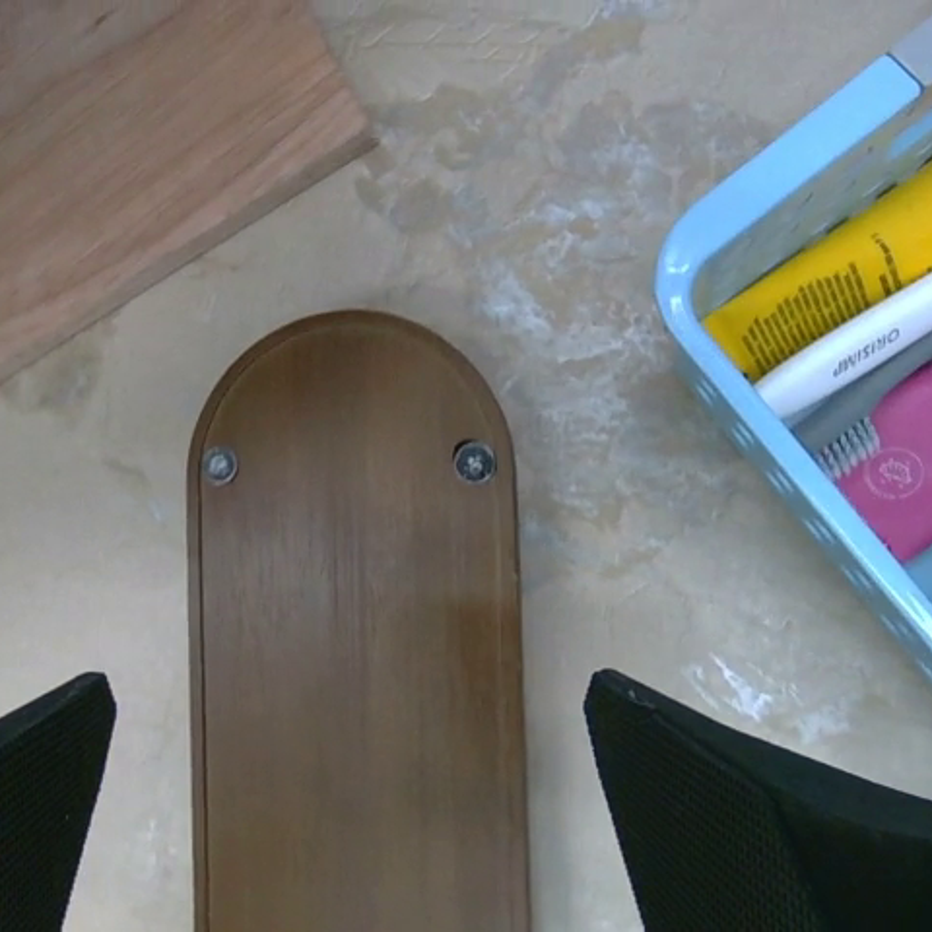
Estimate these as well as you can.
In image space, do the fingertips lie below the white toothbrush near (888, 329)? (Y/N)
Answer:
Y
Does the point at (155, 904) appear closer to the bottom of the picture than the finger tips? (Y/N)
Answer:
Y
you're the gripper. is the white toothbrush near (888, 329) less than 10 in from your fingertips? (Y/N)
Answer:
Y
